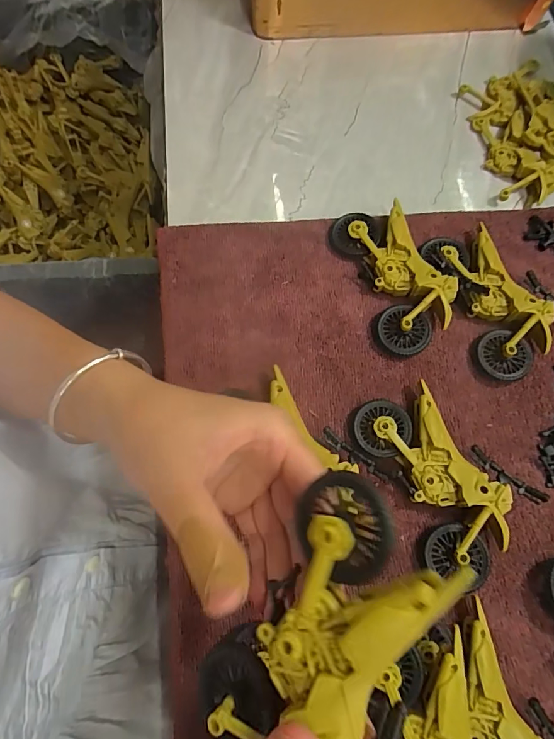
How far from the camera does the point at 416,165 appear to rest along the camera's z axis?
0.358 meters

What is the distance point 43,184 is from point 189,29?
1.035 feet

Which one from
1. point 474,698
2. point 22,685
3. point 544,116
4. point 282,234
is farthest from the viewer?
point 544,116

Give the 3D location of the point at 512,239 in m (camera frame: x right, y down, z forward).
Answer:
(0.184, -0.102, 0.330)

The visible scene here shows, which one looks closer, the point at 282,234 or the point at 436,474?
the point at 436,474

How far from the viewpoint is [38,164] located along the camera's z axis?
587mm

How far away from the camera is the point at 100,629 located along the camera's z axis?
0.974 feet

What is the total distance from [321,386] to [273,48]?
332mm

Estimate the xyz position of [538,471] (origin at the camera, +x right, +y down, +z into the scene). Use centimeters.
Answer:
(16.9, 6.6, 27.3)

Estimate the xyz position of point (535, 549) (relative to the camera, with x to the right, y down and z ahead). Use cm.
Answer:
(15.8, 11.0, 25.7)

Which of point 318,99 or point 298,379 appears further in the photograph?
point 318,99

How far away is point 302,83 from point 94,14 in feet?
1.193

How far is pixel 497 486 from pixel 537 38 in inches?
17.73

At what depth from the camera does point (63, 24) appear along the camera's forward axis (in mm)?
549

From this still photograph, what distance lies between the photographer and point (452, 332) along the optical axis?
30.3 centimetres

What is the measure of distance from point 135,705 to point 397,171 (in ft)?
1.500

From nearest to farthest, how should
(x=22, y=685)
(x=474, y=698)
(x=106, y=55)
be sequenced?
1. (x=474, y=698)
2. (x=22, y=685)
3. (x=106, y=55)

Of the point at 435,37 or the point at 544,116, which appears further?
the point at 435,37

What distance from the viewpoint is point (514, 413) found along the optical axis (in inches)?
11.21

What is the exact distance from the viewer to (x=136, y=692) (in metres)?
0.303

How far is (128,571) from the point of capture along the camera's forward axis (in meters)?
0.324

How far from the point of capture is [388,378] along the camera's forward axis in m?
0.290

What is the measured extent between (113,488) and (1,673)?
0.140 meters
